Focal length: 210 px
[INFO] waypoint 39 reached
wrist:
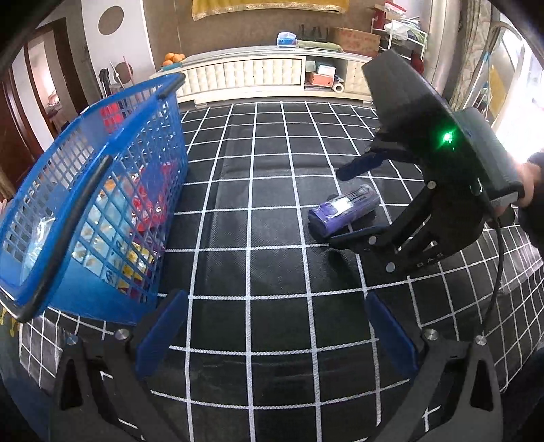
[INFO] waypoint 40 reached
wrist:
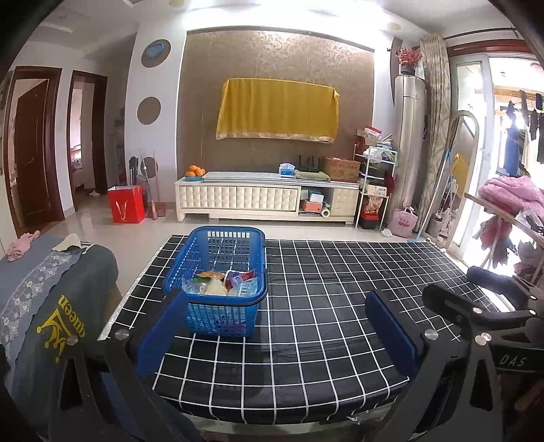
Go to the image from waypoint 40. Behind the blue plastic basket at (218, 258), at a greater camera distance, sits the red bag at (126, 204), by 104.4cm.
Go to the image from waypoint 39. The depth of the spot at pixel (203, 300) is 17.8cm.
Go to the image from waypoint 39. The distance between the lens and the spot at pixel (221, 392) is 12.9cm.
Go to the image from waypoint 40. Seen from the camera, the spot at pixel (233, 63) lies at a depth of 155.6cm.
